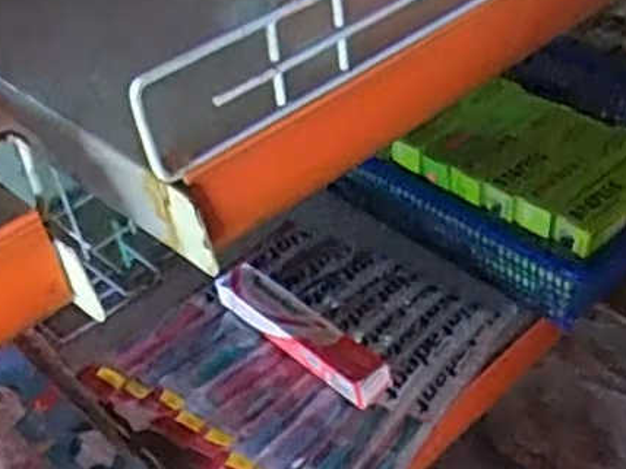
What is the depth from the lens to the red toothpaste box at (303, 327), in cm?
62.7
